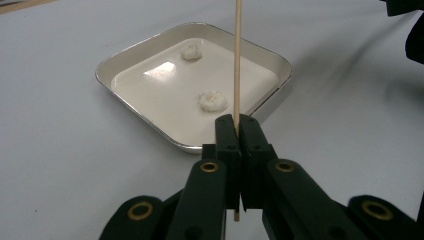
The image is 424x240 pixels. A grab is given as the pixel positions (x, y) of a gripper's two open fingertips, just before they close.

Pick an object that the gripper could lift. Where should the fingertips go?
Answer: [[171, 57], [210, 56]]

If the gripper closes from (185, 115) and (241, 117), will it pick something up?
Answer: No

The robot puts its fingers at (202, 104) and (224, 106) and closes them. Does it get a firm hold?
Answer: No

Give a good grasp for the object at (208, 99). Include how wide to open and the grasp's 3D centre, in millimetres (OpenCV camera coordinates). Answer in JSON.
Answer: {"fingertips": [[187, 104], [240, 107]], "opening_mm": 48, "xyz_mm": [1, -13, 197]}

